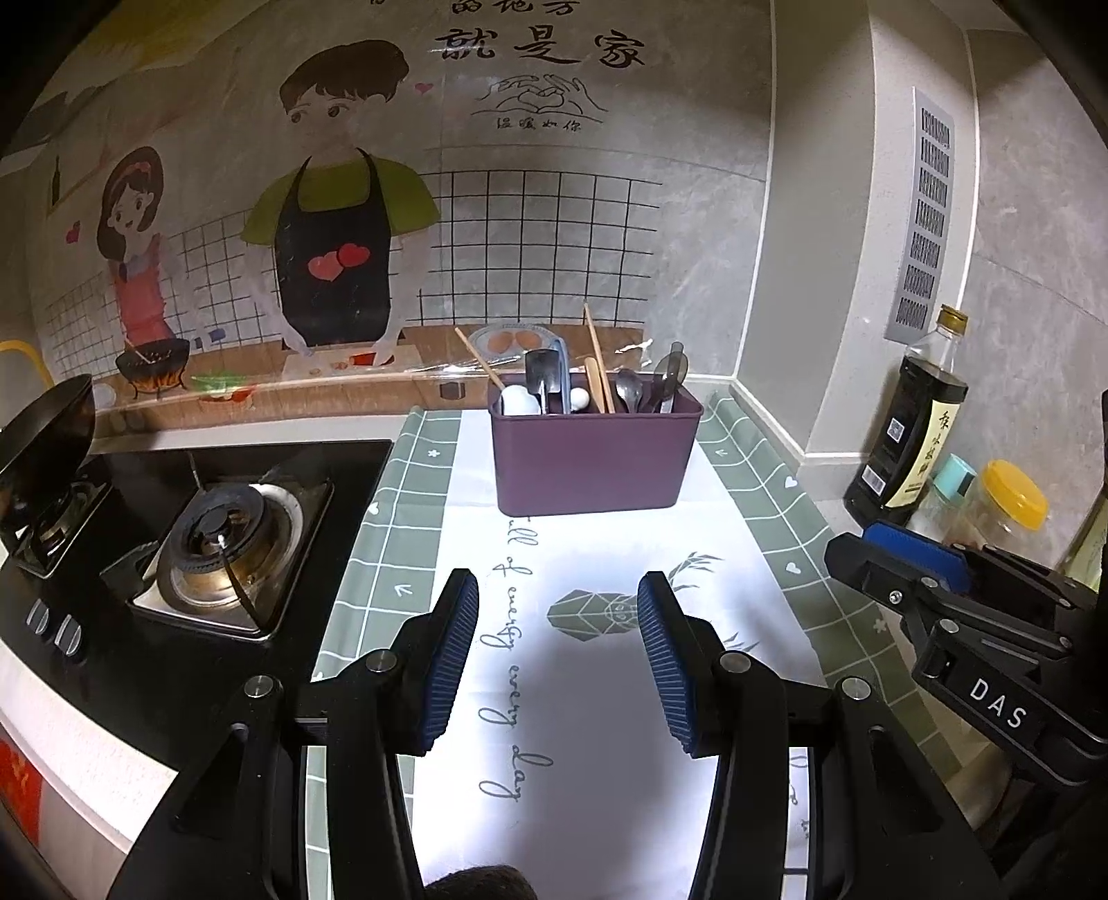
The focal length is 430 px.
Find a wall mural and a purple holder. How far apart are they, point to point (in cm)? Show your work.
Wall mural: pixel (275, 217), depth: about 37.7 cm
Purple holder: pixel (590, 460), depth: about 37.1 cm
Offset in the image plane: about 48.9 cm
Depth offset = 37.7 - 37.1 = 0.6 cm
Distance = sqrt(offset in the image plane^2 + depth offset^2) = sqrt(48.9^2 + 0.6^2) = 48.9 cm
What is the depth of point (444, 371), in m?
0.527
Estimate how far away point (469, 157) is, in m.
0.379
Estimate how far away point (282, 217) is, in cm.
38.0
